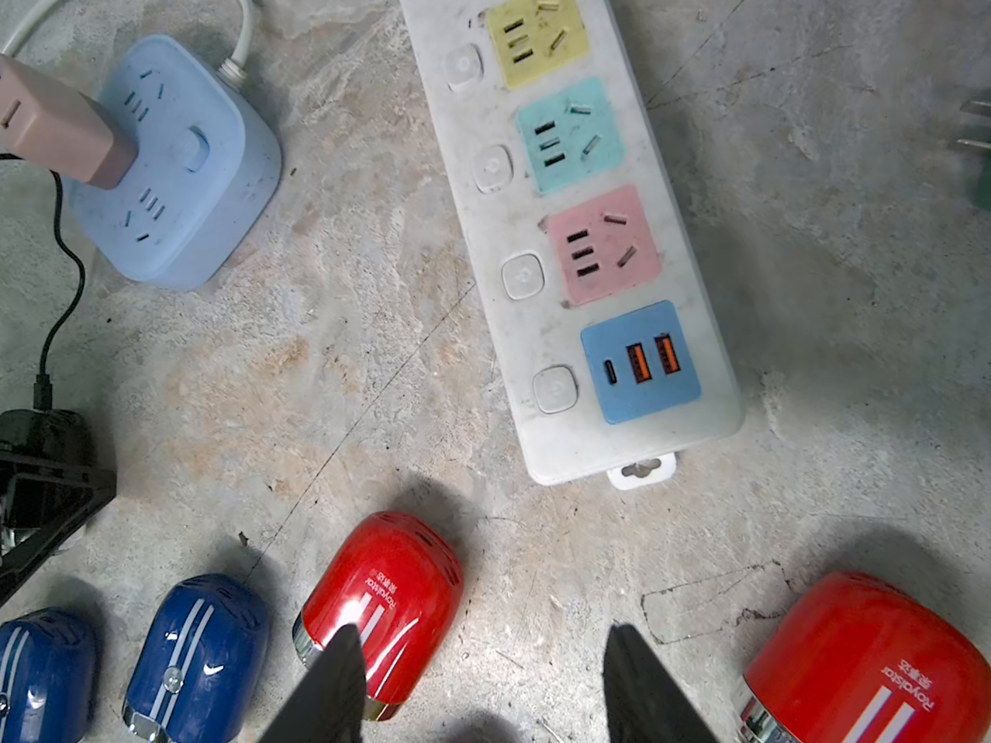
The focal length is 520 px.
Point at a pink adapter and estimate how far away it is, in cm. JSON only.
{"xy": [52, 115], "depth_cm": 21.6}
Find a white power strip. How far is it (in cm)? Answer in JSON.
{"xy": [598, 431], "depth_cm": 18.7}
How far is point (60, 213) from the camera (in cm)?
30.1
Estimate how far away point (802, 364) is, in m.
0.199
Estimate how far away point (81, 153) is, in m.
0.233
